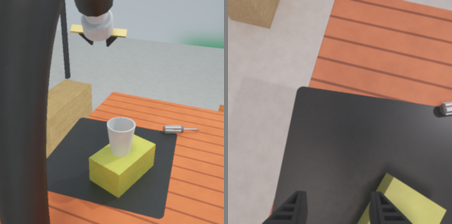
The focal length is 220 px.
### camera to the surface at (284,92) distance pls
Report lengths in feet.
4.2 feet

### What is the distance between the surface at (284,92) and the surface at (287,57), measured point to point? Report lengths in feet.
0.7 feet

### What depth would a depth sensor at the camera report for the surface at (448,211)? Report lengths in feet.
1.3 feet

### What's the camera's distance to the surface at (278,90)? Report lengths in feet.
4.3 feet

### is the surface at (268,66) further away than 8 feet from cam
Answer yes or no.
no

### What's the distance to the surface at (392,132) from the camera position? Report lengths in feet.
1.4 feet

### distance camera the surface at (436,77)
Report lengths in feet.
1.5 feet

